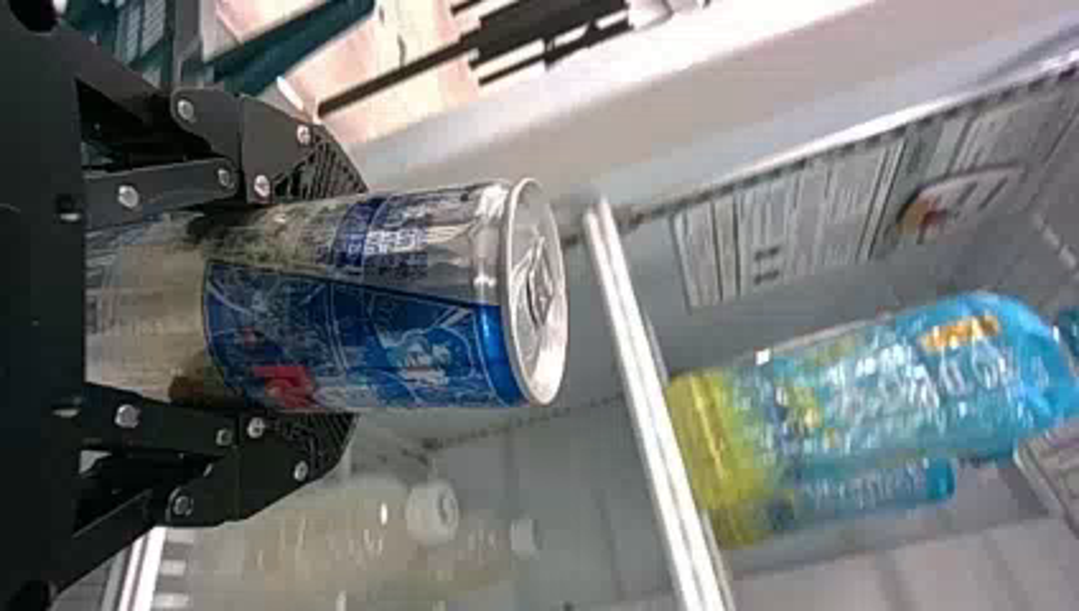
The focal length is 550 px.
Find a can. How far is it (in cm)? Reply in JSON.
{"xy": [362, 301], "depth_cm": 11.3}
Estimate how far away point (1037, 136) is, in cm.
33.3
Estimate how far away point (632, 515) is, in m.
0.56
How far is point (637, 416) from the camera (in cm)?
23.5
